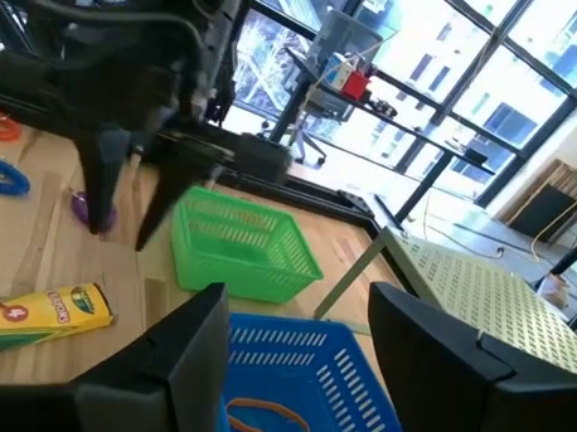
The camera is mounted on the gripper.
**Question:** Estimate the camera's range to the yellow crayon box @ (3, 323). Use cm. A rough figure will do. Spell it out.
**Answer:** twenty-seven centimetres

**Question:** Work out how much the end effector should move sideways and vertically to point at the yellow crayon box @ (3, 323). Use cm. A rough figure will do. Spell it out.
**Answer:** left nineteen centimetres and down ten centimetres

